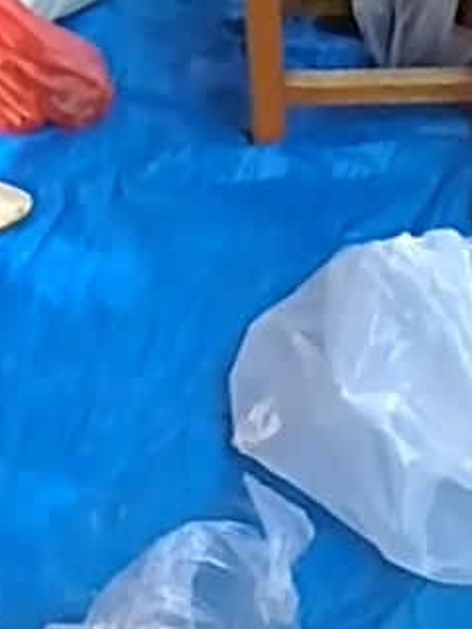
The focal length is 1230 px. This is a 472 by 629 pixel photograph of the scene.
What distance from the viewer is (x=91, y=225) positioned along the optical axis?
1380mm

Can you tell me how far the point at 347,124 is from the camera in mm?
1472

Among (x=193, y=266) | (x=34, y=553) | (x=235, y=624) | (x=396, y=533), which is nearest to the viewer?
(x=235, y=624)

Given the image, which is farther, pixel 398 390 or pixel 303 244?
pixel 303 244

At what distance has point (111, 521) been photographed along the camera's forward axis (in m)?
1.074

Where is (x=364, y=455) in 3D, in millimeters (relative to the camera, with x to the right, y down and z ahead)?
(106, 115, 1002)

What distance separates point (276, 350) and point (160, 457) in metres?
0.150

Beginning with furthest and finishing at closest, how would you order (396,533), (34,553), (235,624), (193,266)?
(193,266) → (34,553) → (396,533) → (235,624)

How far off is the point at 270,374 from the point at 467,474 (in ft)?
0.730

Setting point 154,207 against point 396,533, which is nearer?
point 396,533

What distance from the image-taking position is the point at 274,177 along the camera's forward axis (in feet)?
4.673

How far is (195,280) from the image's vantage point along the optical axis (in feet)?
4.327

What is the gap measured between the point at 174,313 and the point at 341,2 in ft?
1.600

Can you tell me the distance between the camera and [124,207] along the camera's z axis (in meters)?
1.401

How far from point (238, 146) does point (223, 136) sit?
0.101ft

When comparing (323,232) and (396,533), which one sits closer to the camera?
(396,533)

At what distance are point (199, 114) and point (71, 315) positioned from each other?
35.5 centimetres

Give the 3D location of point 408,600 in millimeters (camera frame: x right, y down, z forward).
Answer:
(140, 233, 989)

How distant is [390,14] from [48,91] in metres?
0.415

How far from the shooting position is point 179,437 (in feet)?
3.838

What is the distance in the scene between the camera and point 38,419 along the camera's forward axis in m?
1.193

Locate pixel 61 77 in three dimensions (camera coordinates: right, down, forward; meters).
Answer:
(-0.206, -0.282, 1.486)

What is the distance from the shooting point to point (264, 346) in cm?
113.0
